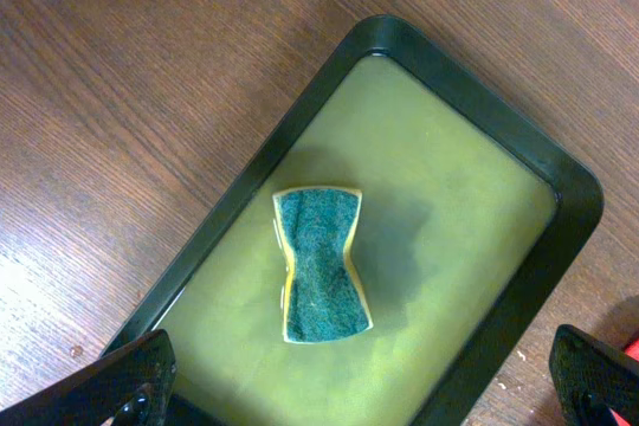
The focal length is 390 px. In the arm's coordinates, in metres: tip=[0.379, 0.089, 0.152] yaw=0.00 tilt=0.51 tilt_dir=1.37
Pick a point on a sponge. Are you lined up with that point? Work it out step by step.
Sponge: pixel (326, 311)
Going straight down, the gripper lands at: (338, 279)
Error right in the picture ≈ -0.008 m
Error up in the picture ≈ -0.019 m
Picture right, in the arm's axes = (cos(yaw), sin(yaw)) = (cos(0.00), sin(0.00)) = (1.000, 0.000)
Picture up, in the arm's axes = (-sin(yaw), cos(yaw)) = (0.000, 1.000)
Move = error right × picture right + error up × picture up = -0.008 × (1.000, 0.000) + (-0.019) × (0.000, 1.000) = (-0.008, -0.019) m
Goal = tip + move = (0.379, 0.089) + (-0.008, -0.019) = (0.371, 0.070) m
Distance to move = √((-0.008)² + (-0.019)²) = 0.021 m
Lined up (within 0.02 m)? 0.021 ≥ 0.02, so no
